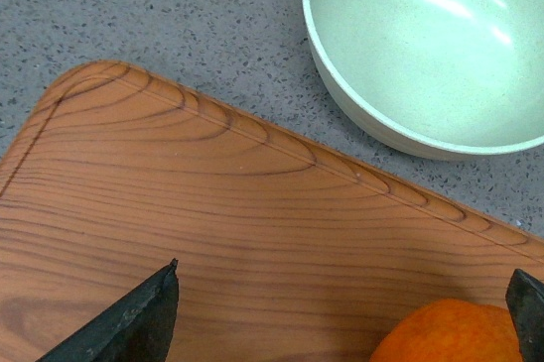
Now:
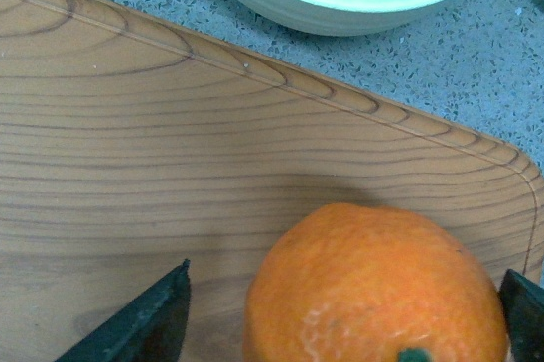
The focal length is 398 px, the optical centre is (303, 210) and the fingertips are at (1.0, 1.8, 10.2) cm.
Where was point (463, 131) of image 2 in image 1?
[539, 243]
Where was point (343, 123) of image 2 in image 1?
[435, 228]
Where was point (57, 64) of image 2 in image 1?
[213, 164]
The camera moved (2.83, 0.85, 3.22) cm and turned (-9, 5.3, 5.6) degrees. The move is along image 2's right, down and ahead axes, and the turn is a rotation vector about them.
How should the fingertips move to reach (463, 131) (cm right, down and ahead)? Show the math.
Same point in image 1: (539, 243)
Lens distortion: small, but the shift is too small to rely on once the turn is undone
Estimated depth ≈ 17.3 cm
Right of the camera = (x − centre x) × depth ÷ focal length = (463 − 303) × 17.3 ÷ 398 = 7.0 cm
Down from the camera = (y − centre y) × depth ÷ focal length = (131 − 210) × 17.3 ÷ 398 = -3.4 cm
Offset = (right, down, depth) − fingertips = (7.0, -3.4, 17.3) − (1.0, 1.8, 10.2) = (6.0, -5.2, 7.1) cm
Between the fingers? no
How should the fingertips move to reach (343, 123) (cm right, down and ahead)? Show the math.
Same point in image 1: (435, 228)
Lens distortion: small
Without the rotation = (435, 228) rotated by (9, -5.3, -5.6) degrees = (394, 155)
Parallax in x = 394 − 343 = 51 px
Pixels from centre = 394 − 303 = 91 px
Depth = (focal length × move right − pixels from centre × move ahead) ÷ parallax = (398 × 2.83 − 91 × 3.22) ÷ 51 = (1126.34 − 293.02) ÷ 51 = 833.32 ÷ 51 = 16.3 cm
Right of the camera = (x − centre x) × depth ÷ focal length = (343 − 303) × 16.3 ÷ 398 = 1.6 cm
Down from the camera = (y − centre y) × depth ÷ focal length = (123 − 210) × 16.3 ÷ 398 = -3.6 cm
Offset = (right, down, depth) − fingertips = (1.6, -3.6, 16.3) − (1.0, 1.8, 10.2) = (0.6, -5.4, 6.1) cm
Between the fingers? no
